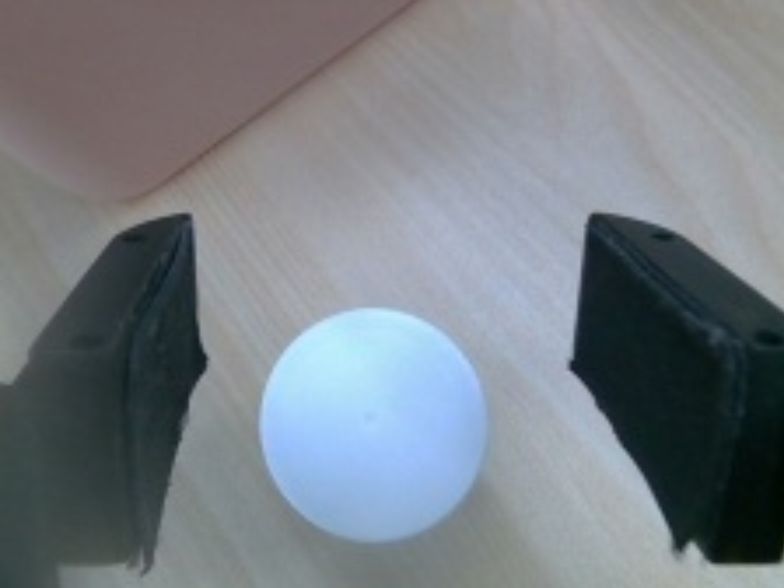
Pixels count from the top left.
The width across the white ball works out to 4.0 centimeters.
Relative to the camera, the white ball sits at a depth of 13.4 centimeters.
